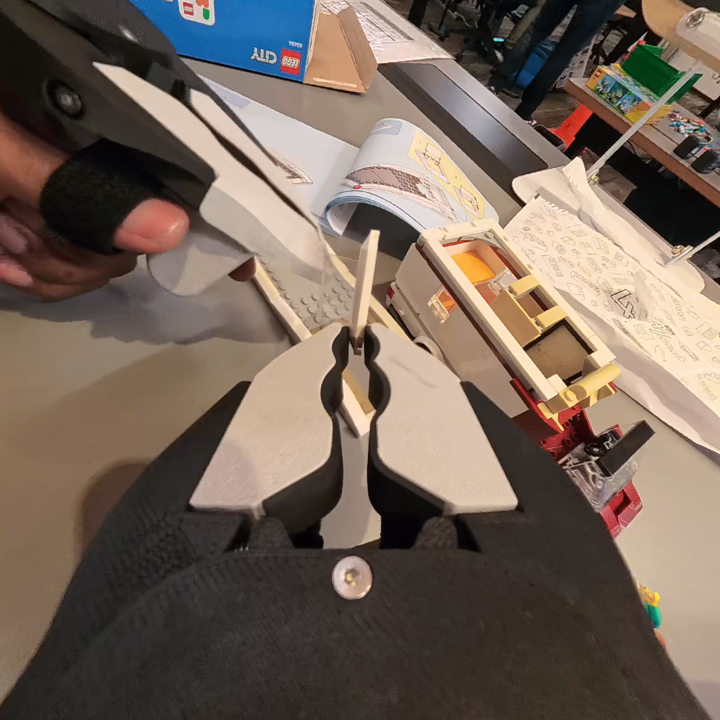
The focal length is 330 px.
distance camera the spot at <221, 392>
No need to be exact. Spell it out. eighteen centimetres
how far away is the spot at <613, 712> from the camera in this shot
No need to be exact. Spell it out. four centimetres
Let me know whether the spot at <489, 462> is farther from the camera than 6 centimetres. yes
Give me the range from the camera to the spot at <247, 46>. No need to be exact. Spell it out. thirty-two centimetres
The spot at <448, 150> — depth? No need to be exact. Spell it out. thirty-eight centimetres
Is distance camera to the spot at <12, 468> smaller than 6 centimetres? no
